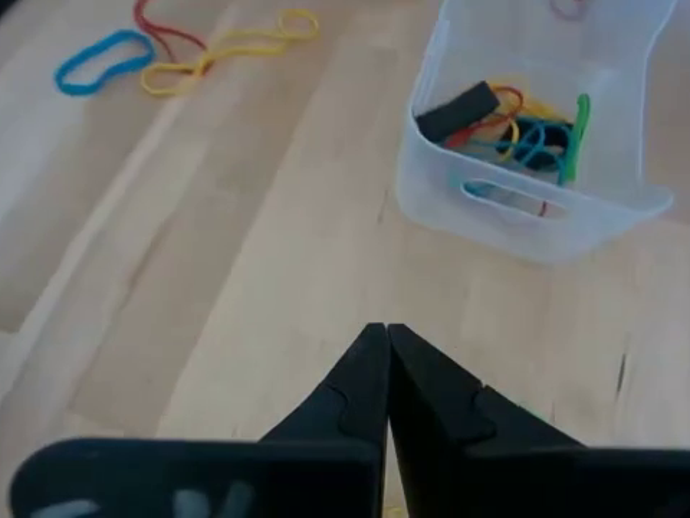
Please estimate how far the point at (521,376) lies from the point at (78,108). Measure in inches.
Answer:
Close to 13.1 in.
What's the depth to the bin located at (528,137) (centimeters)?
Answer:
Close to 31.2 cm.
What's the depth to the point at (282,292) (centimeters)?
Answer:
Its depth is about 27.3 cm.
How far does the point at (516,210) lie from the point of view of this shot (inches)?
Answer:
The point at (516,210) sits about 10.1 in away.
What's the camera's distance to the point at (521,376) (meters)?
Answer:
I'd estimate 0.268 m.
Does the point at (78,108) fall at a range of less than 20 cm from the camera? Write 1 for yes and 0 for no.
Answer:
0
